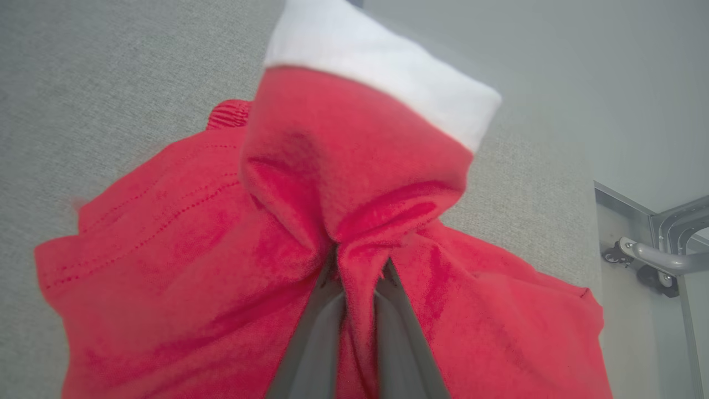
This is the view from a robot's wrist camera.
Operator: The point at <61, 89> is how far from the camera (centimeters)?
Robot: 17.1
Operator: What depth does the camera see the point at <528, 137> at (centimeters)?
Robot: 29.1
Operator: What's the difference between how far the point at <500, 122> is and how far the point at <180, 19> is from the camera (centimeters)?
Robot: 6.4
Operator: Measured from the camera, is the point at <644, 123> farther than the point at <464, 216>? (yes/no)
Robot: yes
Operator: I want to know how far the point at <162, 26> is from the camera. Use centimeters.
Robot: 21.7
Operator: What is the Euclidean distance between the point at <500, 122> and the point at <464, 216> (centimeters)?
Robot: 14.4
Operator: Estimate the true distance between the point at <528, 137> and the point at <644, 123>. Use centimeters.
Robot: 39.5
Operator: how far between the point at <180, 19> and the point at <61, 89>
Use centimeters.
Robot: 11.2
